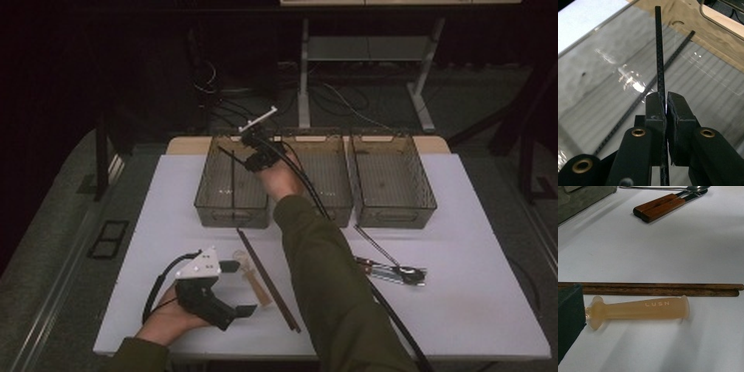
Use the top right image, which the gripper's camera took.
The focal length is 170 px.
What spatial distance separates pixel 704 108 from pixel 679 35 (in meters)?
0.112

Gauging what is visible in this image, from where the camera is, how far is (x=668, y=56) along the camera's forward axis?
0.228m

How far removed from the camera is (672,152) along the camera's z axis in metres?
0.079

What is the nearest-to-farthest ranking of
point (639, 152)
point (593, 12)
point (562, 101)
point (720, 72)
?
1. point (639, 152)
2. point (562, 101)
3. point (720, 72)
4. point (593, 12)

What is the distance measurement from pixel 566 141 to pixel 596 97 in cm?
6.1

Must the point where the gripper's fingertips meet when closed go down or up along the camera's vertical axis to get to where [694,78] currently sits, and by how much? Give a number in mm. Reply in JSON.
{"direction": "up", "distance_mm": 25}

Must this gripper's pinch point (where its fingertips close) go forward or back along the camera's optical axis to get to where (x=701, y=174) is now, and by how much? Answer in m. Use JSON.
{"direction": "back", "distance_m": 0.049}

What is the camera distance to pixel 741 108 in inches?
7.74

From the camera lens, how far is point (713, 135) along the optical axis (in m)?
0.068

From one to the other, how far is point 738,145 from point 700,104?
0.190ft

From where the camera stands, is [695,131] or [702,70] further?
[702,70]

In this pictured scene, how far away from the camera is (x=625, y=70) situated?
0.222 meters

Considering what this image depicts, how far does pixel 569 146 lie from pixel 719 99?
0.181 m

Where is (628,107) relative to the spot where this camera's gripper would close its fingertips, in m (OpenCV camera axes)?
(-0.032, 0.011, 0.088)

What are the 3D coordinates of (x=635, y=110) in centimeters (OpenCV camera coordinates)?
(-1.9, 2.1, 19.9)

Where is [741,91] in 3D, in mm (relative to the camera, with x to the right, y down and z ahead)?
(109, -1, 205)

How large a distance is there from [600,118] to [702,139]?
0.153m

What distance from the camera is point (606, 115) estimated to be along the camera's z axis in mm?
198

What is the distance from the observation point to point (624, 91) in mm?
210

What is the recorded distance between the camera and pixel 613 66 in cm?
21.5

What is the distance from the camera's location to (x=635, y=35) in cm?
20.9

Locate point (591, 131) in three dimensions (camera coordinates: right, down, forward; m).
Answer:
(-0.068, 0.044, 0.191)

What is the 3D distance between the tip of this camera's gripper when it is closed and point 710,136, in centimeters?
4.9

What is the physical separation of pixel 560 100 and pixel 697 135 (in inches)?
6.50

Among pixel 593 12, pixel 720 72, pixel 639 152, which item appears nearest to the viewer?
pixel 639 152

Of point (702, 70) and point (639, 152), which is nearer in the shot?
point (639, 152)

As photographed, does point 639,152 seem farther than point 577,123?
No
